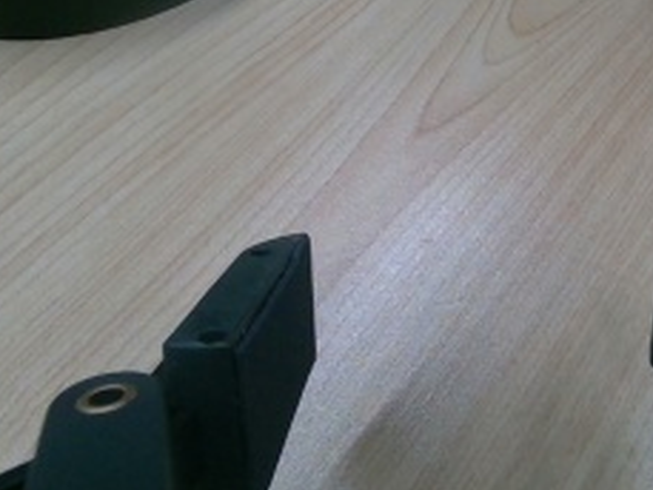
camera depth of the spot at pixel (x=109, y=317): 14.8 centimeters
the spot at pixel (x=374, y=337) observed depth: 13.2 centimeters
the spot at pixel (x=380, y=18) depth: 18.8 centimeters
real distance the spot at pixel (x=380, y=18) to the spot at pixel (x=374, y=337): 10.5 centimeters
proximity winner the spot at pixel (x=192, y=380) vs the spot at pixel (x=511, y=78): The spot at pixel (x=192, y=380)
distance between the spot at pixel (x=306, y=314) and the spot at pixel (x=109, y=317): 6.6 centimeters
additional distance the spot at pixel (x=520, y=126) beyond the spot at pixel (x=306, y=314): 5.5 centimeters
